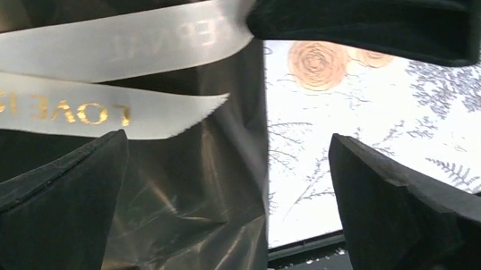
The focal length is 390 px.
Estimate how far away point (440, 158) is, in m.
0.26
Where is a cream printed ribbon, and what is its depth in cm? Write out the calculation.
Position in the image: (8, 80)
Endpoints: (49, 27), (66, 134)
Size in the image = sqrt((66 - 49)^2 + (134 - 27)^2) = 108 px
Actual size ≈ 4.4 cm
Distance from the camera = focal length * actual size / size in the image = 390 * 4.4 / 108 = 15.9 cm
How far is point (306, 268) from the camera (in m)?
0.26
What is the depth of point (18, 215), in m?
0.08
